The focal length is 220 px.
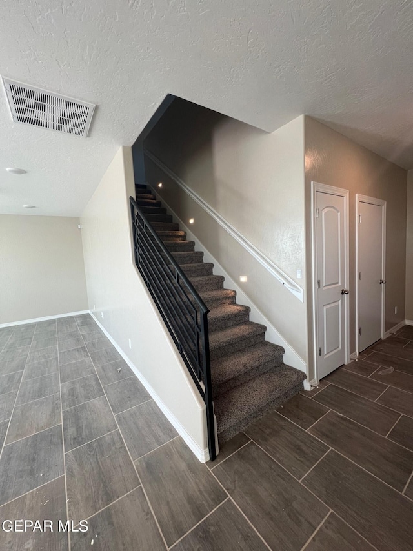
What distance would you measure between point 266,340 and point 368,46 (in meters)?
2.57

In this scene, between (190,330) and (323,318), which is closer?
(190,330)

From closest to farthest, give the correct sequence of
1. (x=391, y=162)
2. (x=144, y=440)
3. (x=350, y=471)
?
(x=350, y=471), (x=144, y=440), (x=391, y=162)

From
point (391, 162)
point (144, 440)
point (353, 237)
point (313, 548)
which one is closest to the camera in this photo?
point (313, 548)

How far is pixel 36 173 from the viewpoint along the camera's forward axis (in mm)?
2824

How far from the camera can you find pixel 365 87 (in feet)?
5.59

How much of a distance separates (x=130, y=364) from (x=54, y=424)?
3.48 feet

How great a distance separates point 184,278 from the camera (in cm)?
170

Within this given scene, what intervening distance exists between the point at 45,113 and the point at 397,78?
2.66 m

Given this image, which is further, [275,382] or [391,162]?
[391,162]

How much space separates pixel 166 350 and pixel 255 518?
1.16 meters

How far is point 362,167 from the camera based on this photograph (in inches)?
110

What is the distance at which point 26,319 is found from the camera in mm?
5469

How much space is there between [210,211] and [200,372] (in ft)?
7.37

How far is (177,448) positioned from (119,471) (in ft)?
1.36

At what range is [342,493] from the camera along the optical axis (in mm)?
1311

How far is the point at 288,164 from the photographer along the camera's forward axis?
86.9 inches

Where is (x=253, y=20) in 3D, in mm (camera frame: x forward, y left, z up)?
(1128, -242, 1300)

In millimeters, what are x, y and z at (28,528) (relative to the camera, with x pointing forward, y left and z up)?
(1223, 985, -1399)

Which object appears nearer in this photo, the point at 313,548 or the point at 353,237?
the point at 313,548

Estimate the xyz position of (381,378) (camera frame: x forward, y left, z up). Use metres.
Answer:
(2.44, -1.93, -1.13)

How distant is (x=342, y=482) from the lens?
1.38 m

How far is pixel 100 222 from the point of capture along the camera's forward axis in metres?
3.61
